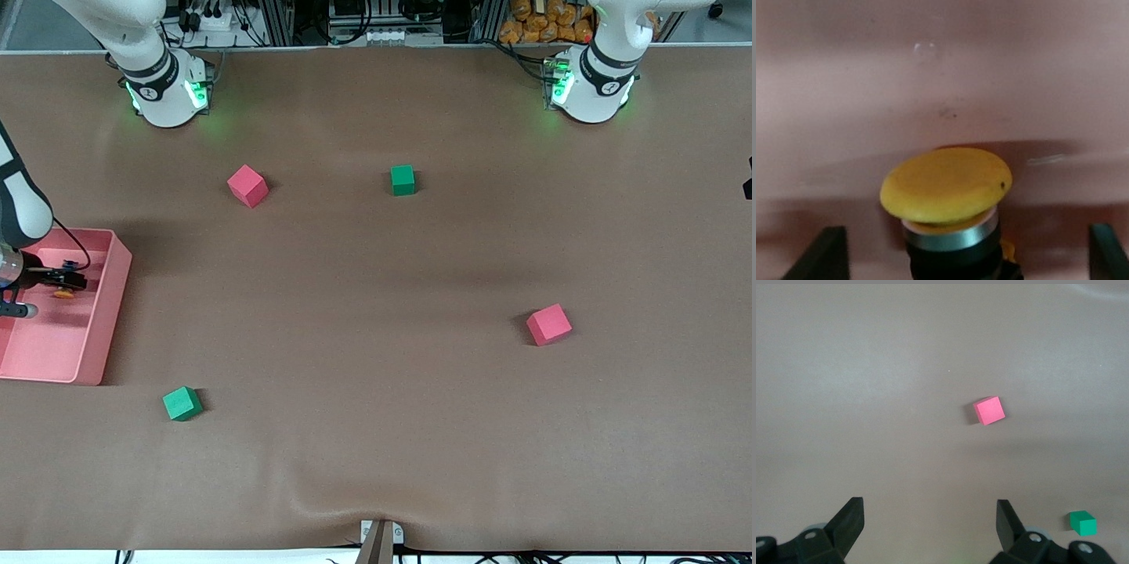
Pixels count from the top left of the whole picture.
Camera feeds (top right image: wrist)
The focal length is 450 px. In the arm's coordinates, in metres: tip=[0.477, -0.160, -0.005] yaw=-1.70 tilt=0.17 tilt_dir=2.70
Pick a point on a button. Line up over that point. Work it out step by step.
Button: at (955, 261)
Spot straight below the gripper: (969, 240)
Error right in the picture ≈ 0.000 m
Error up in the picture ≈ 0.015 m (measured parallel to the ground, though from here the point appears below the landing spot)
Picture right, in the arm's axes = (cos(yaw), sin(yaw)) = (cos(-1.70), sin(-1.70)) = (-0.129, -0.992)
Picture up, in the arm's axes = (-sin(yaw), cos(yaw)) = (0.992, -0.129)
Move = error right × picture right + error up × picture up = 0.000 × (-0.129, -0.992) + 0.015 × (0.992, -0.129) = (0.015, -0.002) m
Target = tip + move = (0.477, -0.160) + (0.015, -0.002) = (0.492, -0.162) m
Length of the move = √(0.015² + (-0.002)²) = 0.015 m
Lined up to begin with (within 0.02 m)? 0.015 < 0.02, so yes
